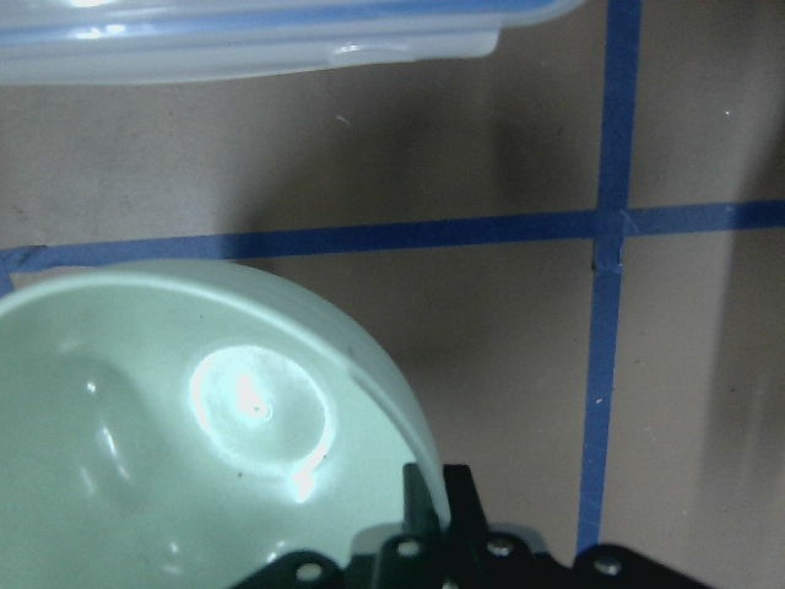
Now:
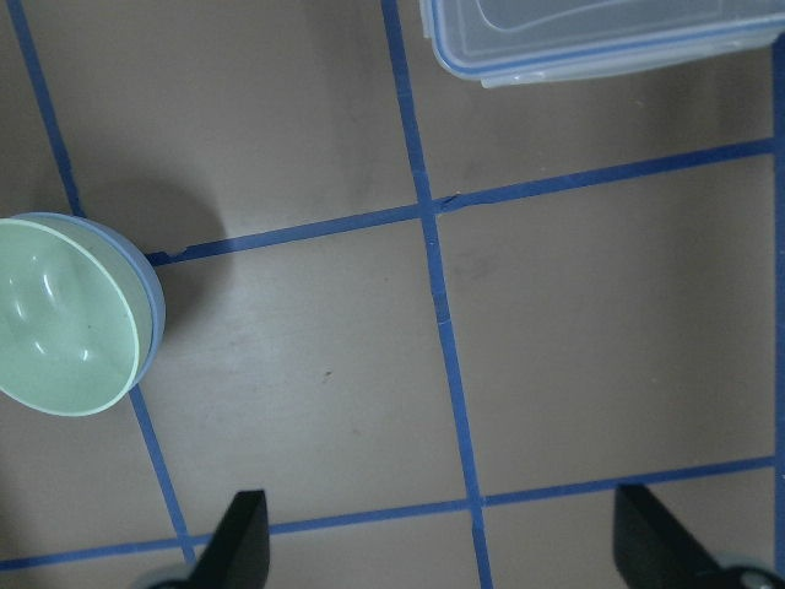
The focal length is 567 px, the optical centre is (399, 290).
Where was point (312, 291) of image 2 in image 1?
out of view
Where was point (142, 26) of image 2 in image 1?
out of view
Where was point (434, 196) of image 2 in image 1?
[6, 245]
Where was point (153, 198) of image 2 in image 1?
out of view
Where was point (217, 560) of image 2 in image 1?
on the gripper
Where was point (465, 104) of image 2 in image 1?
[20, 89]
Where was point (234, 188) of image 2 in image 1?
out of view
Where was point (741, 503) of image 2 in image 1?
out of view
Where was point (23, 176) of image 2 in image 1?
out of view
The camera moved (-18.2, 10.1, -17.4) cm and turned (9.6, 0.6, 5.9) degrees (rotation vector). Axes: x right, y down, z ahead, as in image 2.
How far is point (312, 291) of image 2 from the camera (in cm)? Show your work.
In image 1: out of view, so can't triangulate
Depth ≈ 41.5 cm
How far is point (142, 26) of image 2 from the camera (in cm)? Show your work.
In image 1: out of view, so can't triangulate
Depth ≈ 37.1 cm
